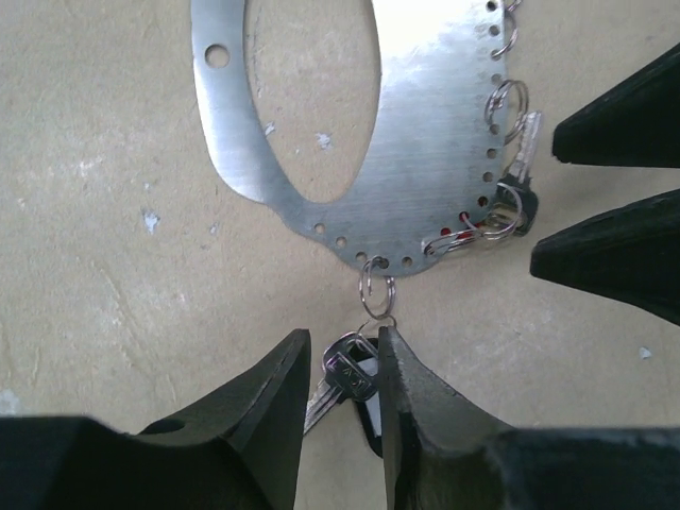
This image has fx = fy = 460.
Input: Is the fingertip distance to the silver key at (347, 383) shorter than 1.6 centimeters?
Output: No.
